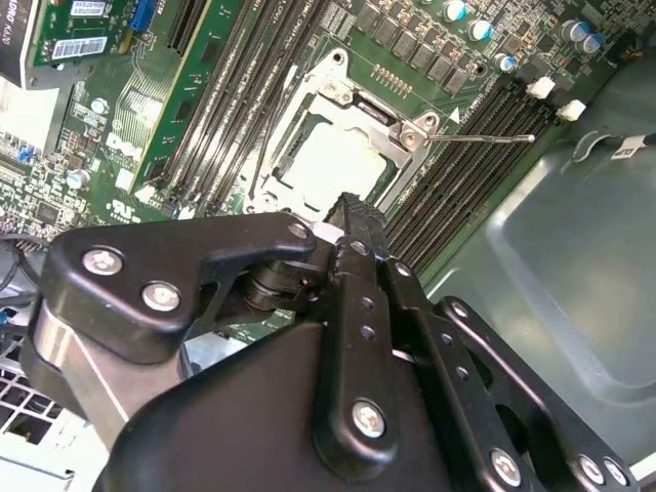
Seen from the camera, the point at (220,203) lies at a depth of 23.0 centimeters.
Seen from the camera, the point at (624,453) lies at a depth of 11.5 centimeters.
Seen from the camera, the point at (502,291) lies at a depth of 19.9 centimeters.
